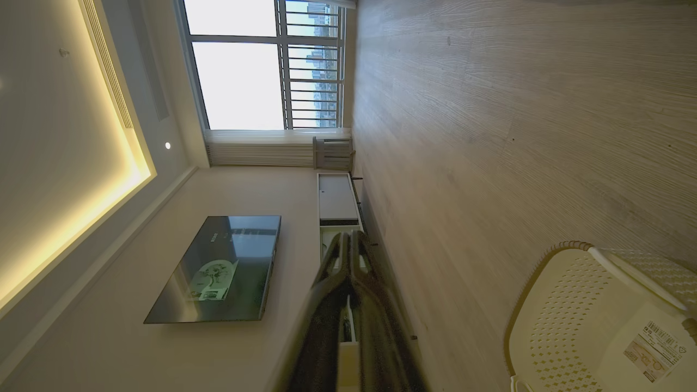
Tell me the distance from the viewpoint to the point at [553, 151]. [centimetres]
About 56.9 centimetres.
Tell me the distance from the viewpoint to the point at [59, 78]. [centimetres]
About 249.3 centimetres.
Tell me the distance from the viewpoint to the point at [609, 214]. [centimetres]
About 45.5 centimetres.
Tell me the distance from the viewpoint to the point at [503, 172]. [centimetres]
About 73.3 centimetres.
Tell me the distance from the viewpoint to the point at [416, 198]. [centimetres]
About 141.8 centimetres.
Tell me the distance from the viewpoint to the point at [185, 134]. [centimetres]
About 430.2 centimetres.
